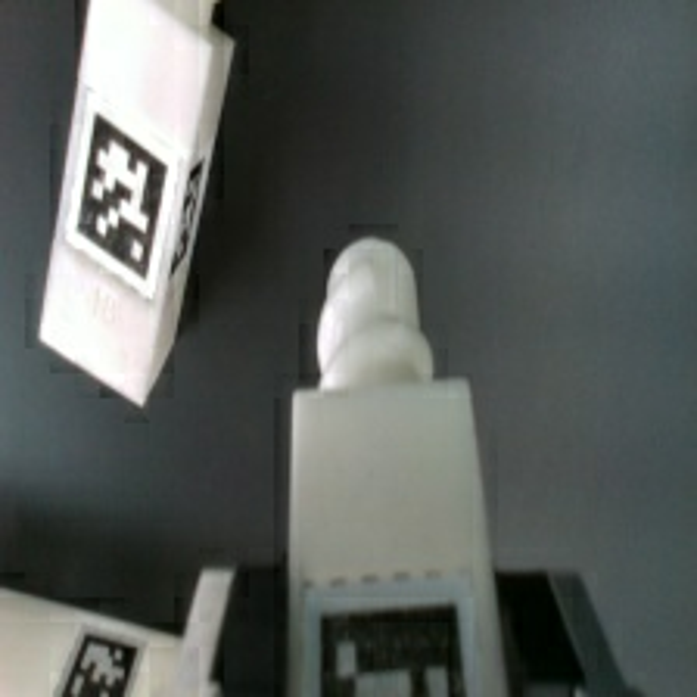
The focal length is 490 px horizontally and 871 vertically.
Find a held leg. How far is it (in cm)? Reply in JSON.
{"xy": [390, 468], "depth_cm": 7.4}
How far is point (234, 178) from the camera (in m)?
0.162
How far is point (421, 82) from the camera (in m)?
0.159
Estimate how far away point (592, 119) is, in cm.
16.4
